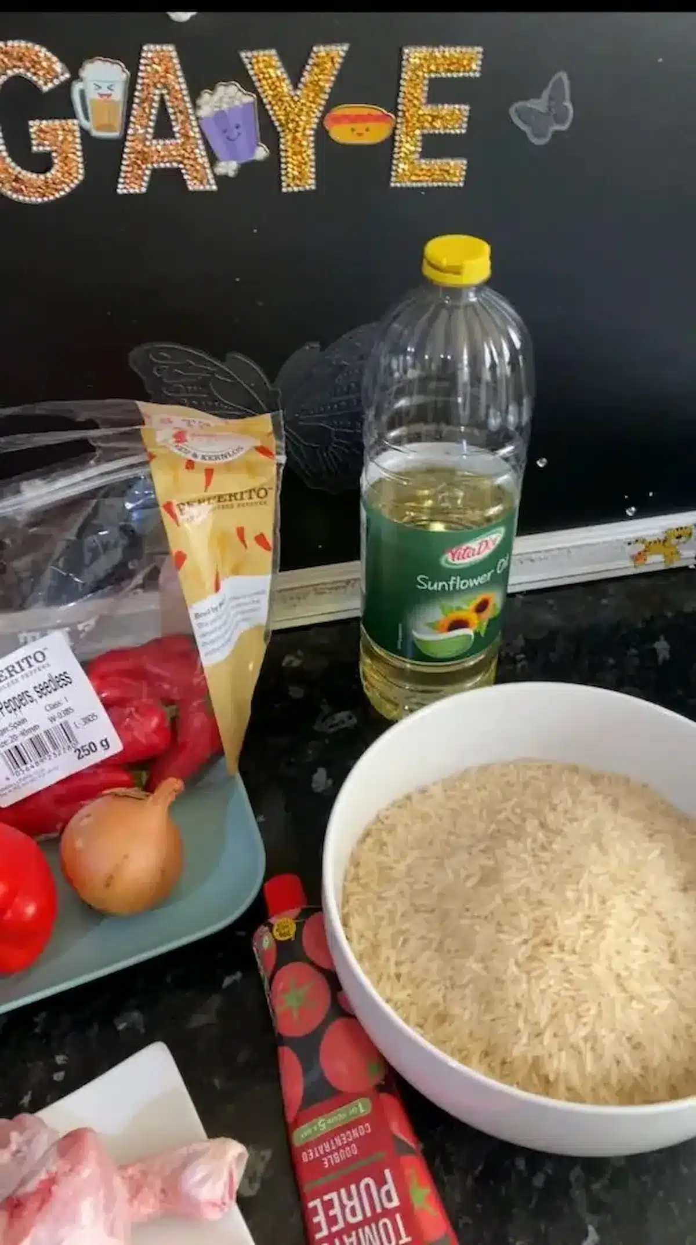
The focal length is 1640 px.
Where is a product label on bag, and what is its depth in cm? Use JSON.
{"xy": [221, 544], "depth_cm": 88.9}
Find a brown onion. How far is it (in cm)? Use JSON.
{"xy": [124, 849], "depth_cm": 83.9}
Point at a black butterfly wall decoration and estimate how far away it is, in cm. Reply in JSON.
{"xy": [293, 391], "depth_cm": 95.1}
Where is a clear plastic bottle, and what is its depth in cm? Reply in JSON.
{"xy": [442, 481], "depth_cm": 99.0}
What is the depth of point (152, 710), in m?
0.900
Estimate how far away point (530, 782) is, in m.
0.897
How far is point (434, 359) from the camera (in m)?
0.970
